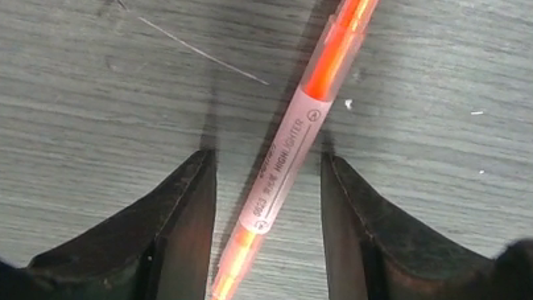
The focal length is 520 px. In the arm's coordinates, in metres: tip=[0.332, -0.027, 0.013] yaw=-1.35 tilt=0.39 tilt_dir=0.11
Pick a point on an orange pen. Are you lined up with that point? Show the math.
Orange pen: pixel (342, 40)
Going straight down, the gripper lands at: (265, 161)
Error right in the picture ≈ 0.019 m
Error up in the picture ≈ 0.039 m
Picture right, in the arm's axes = (cos(yaw), sin(yaw)) = (cos(-1.35), sin(-1.35)) = (0.219, -0.976)
Picture up, in the arm's axes = (-sin(yaw), cos(yaw)) = (0.976, 0.219)
Move = error right * picture right + error up * picture up = 0.019 * (0.219, -0.976) + 0.039 * (0.976, 0.219) = (0.042, -0.010) m
Target = tip + move = (0.332, -0.027) + (0.042, -0.010) = (0.374, -0.037) m
Distance to move = sqrt(0.042^2 + (-0.010)^2) = 0.043 m
Lined up (within 0.02 m)? 0.043 >= 0.02, so no
